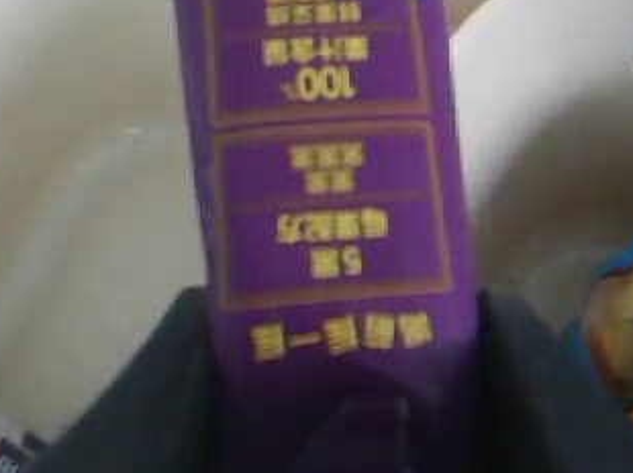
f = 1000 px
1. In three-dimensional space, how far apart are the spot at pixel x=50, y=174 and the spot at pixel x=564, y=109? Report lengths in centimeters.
~21.3 cm
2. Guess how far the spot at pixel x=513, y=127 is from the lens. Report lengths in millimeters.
Around 298 mm.
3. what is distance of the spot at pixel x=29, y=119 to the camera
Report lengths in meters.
The depth is 0.388 m.
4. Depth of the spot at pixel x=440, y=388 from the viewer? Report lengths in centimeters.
The spot at pixel x=440, y=388 sits about 9.5 cm away.
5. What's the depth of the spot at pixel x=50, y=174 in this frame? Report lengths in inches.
Somewhere near 16.2 in.
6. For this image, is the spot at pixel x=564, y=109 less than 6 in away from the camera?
no
